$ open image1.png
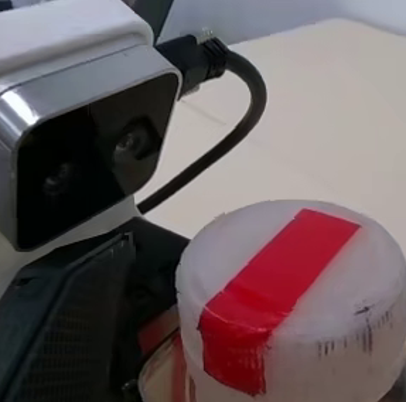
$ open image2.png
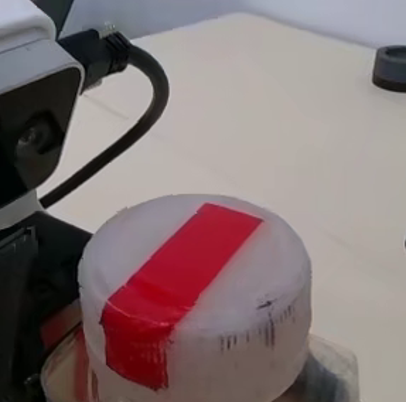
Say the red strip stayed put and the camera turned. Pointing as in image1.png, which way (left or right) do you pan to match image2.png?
Right
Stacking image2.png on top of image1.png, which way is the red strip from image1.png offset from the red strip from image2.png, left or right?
Right
